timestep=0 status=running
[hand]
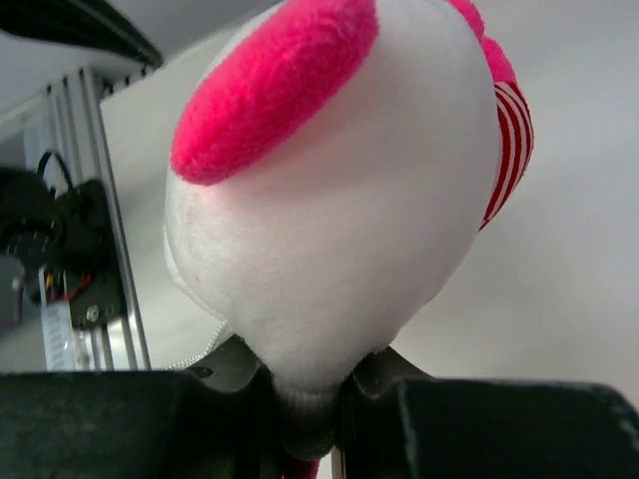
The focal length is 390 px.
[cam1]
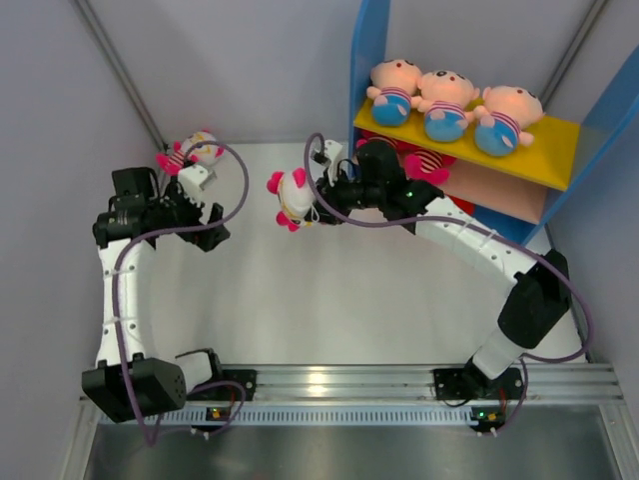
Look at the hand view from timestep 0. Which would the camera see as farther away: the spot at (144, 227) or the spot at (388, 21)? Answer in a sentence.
Ranking the spot at (144, 227) and the spot at (388, 21) by depth, the farther comes out as the spot at (144, 227).

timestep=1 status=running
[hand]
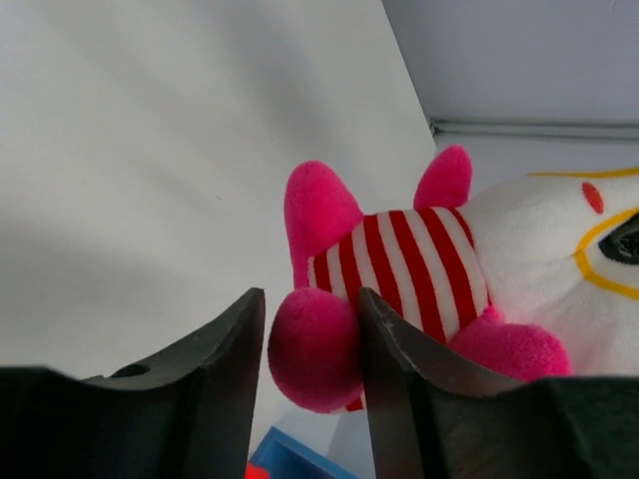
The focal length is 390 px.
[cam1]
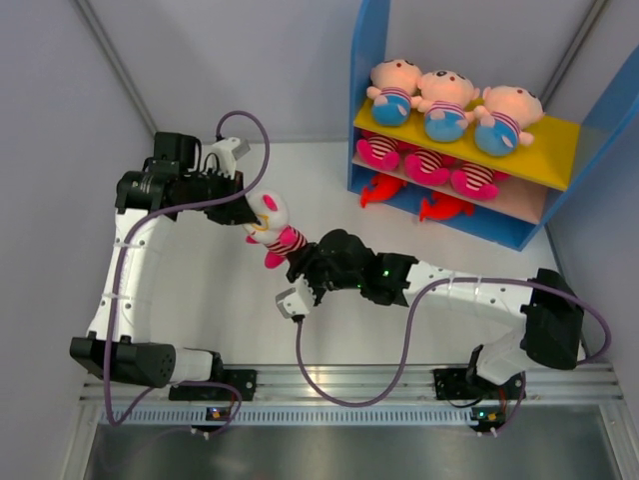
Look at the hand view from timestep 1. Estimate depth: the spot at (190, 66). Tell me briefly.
The depth of the spot at (190, 66) is 0.300 meters.

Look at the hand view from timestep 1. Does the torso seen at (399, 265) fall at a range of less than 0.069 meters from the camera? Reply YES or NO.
NO

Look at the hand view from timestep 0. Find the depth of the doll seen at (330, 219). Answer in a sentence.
The range from the camera to the doll seen at (330, 219) is 0.073 meters.

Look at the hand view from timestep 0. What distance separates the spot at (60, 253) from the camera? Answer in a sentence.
The spot at (60, 253) has a depth from the camera of 0.427 meters.

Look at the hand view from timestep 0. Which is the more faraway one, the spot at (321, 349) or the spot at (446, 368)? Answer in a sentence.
Of the spot at (321, 349) and the spot at (446, 368), the one farther from the camera is the spot at (446, 368).

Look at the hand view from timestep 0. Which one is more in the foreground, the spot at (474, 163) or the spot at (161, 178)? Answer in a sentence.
For the spot at (474, 163) versus the spot at (161, 178), closer to the camera is the spot at (474, 163).

